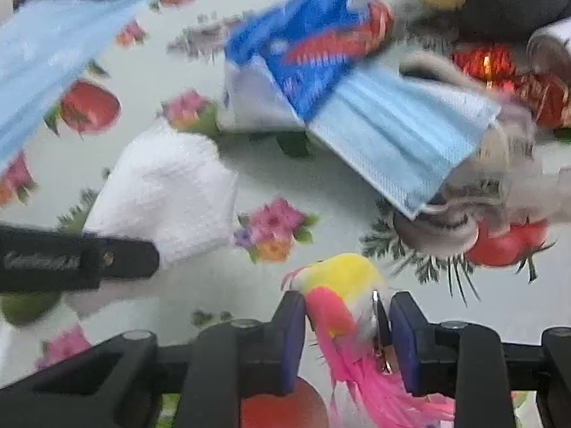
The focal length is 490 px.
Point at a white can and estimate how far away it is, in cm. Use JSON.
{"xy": [570, 50], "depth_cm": 36.1}
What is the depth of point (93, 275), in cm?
14.9
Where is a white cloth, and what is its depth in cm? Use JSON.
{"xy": [168, 190], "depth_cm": 23.9}
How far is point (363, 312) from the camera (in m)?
0.156
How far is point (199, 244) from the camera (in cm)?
24.1
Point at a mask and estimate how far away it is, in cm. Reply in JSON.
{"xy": [404, 133], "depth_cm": 30.9}
